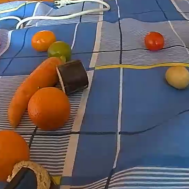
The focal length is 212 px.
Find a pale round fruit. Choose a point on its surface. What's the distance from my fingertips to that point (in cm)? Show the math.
Where the fingertips would meet: at (121, 164), depth ≈ 12.9 cm
Pale round fruit: at (177, 77), depth ≈ 21.5 cm
Forward = object depth - fingertip depth = 21.5 - 12.9 = 8.6 cm
Right of the fingertips ≈ 6.0 cm
Down from the fingertips ≈ -6.6 cm
Straight-line distance = √(forward² + right² + down²) = √(8.6² + 6.0² + (-6.6)²) = 12.4 cm
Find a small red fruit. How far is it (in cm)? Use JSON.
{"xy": [154, 40], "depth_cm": 28.2}
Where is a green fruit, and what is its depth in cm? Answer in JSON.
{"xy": [60, 51], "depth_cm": 26.6}
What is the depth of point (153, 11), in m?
0.407
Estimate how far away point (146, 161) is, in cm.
15.2
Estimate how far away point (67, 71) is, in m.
0.211
